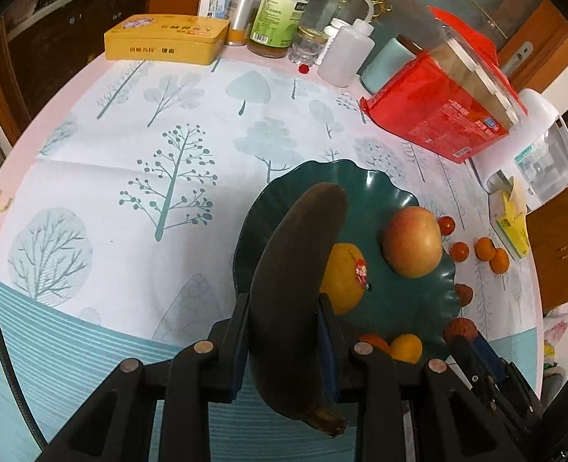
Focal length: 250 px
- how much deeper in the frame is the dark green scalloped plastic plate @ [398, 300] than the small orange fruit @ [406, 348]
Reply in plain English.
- Relative to the small orange fruit @ [406, 348], the dark green scalloped plastic plate @ [398, 300] is further back by 4.6cm.
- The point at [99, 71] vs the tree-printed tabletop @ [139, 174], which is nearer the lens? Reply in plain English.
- Of the tree-printed tabletop @ [139, 174] and the point at [99, 71], the one nearer the lens is the tree-printed tabletop @ [139, 174].
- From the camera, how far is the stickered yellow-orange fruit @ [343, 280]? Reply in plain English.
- Looking through the camera, the stickered yellow-orange fruit @ [343, 280] is about 15.1cm away.
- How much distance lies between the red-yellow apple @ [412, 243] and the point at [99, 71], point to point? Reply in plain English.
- The distance from the red-yellow apple @ [412, 243] to the point at [99, 71] is 44.1cm.
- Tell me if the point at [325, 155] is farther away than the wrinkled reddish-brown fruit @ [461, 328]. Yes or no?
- yes
